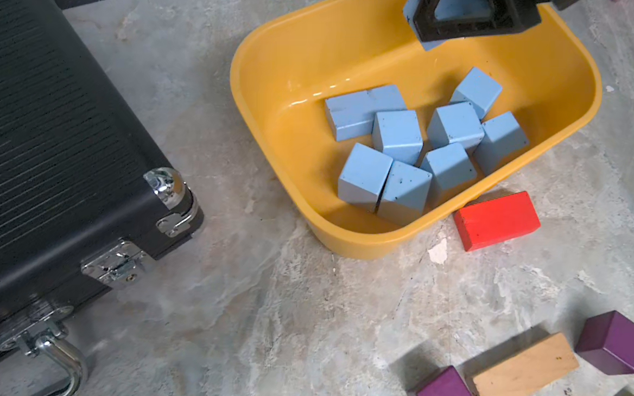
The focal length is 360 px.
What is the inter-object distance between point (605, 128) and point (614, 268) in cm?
13.1

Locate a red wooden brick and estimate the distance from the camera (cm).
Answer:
(495, 219), 25.8 cm

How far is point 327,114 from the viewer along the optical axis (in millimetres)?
311

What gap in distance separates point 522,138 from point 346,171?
0.474ft

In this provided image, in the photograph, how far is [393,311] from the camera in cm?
24.6

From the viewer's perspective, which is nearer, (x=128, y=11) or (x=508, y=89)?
(x=508, y=89)

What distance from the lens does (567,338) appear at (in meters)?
0.23

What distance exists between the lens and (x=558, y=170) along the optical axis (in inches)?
11.44

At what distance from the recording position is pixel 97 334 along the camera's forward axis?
0.820ft

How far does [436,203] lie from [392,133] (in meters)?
0.06

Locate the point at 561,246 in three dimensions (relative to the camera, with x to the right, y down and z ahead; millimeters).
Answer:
(196, 35, 261)

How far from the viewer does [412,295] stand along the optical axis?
250 millimetres

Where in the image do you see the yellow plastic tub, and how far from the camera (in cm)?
[267,88], 29.3 cm

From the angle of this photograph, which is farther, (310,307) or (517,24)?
(310,307)

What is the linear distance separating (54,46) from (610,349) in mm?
387

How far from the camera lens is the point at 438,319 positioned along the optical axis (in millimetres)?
242

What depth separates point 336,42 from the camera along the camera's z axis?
0.30 meters

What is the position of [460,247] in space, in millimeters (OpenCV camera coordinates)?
(110, 36, 264)

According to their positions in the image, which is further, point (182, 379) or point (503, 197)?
point (503, 197)
